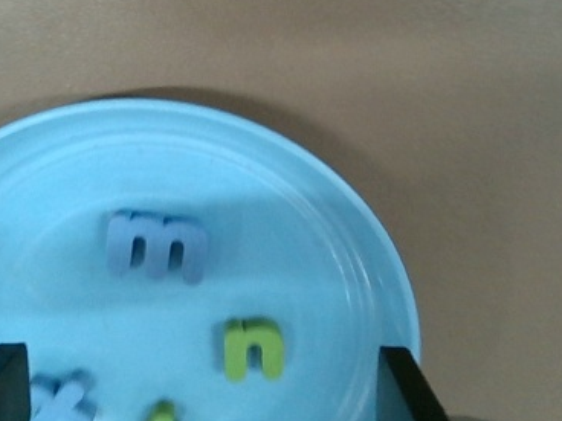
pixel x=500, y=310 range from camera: 25.2 cm
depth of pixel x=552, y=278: 24.9 cm
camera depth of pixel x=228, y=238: 22.3 cm
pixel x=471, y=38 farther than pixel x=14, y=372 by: 6.9 cm
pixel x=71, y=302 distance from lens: 22.8 cm
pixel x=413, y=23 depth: 20.7 cm
